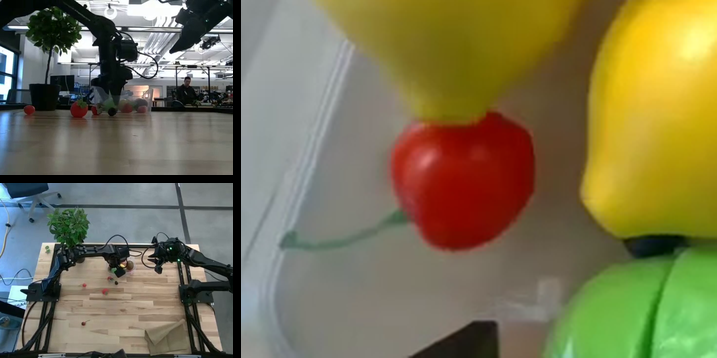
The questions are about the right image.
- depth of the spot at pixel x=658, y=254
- The spot at pixel x=658, y=254 sits about 10.6 cm away.
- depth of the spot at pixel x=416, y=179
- The spot at pixel x=416, y=179 sits about 11.1 cm away.
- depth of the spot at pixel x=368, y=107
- The spot at pixel x=368, y=107 sits about 13.4 cm away.
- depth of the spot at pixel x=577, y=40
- The spot at pixel x=577, y=40 sits about 12.2 cm away.
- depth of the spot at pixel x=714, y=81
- The spot at pixel x=714, y=81 sits about 7.9 cm away.
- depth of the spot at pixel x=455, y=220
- The spot at pixel x=455, y=220 sits about 11.2 cm away.
